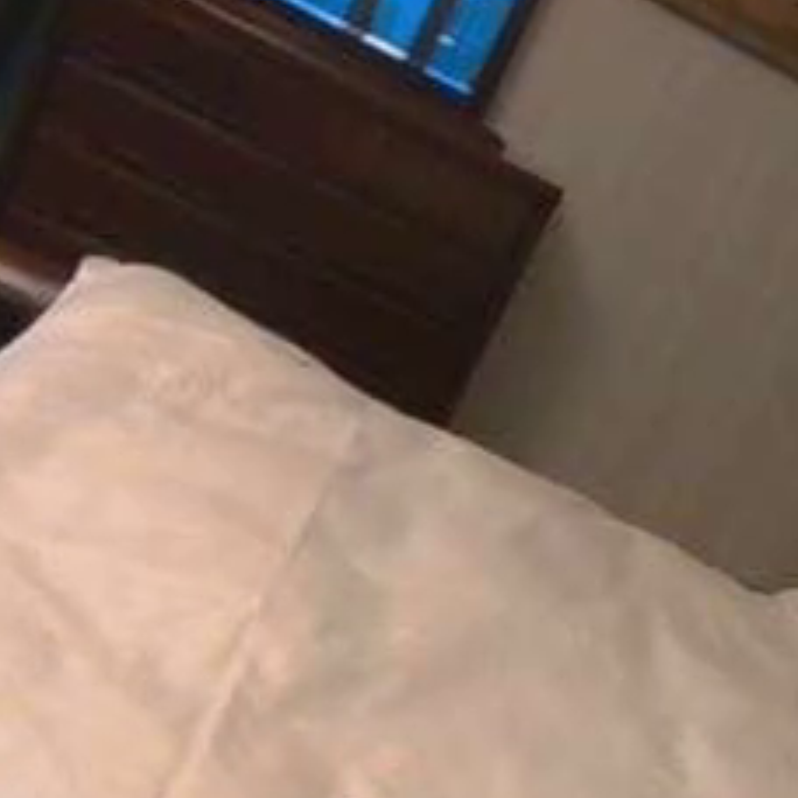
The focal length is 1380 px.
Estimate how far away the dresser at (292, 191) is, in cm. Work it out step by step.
True size ≈ 113.9 cm
Opposite edges: (28, 79), (515, 286)
Size in the image = √((515 - 28)² + (286 - 79)²) = 529 px
Depth = focal length · true size / size in the image = 1380 · 113.9 / 529 = 297.1 cm
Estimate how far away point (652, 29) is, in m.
3.529
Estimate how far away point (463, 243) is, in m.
3.152
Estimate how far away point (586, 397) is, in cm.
382.2
